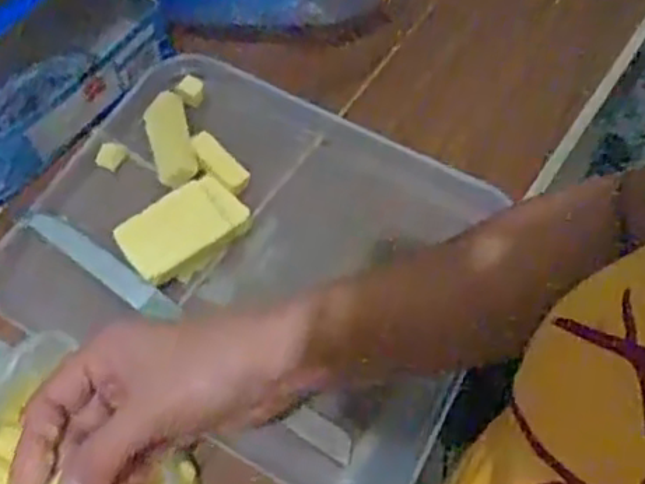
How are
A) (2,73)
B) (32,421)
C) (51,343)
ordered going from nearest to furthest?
(32,421) < (51,343) < (2,73)

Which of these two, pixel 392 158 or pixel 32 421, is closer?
pixel 32 421

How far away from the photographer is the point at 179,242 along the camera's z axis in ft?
1.777

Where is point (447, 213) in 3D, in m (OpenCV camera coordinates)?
(0.088, -0.021, 0.572)

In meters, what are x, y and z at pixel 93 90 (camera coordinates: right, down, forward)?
(-0.165, -0.110, 0.590)

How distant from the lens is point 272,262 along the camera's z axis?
56.6 cm

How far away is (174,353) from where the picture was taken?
1.298 feet

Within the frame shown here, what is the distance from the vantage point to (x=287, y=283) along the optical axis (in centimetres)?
56.5

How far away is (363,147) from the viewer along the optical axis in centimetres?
58.4

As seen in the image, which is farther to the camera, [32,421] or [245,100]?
[245,100]

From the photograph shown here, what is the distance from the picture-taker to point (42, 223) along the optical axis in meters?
0.552

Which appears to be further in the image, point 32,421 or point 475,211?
point 475,211

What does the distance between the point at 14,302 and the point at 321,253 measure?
20.1 cm

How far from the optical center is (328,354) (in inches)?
16.28

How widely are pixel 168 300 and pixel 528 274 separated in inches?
9.54

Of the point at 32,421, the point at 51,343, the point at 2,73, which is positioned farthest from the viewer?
the point at 2,73

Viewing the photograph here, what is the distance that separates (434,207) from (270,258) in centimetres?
12.0

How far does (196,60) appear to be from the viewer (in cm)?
60.9

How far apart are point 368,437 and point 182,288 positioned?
15.9cm

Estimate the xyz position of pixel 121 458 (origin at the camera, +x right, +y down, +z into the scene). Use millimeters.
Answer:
(-90, 97, 380)

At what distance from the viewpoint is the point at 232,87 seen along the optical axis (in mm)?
605

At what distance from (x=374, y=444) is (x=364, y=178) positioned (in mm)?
182

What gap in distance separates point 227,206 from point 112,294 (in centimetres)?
9.4
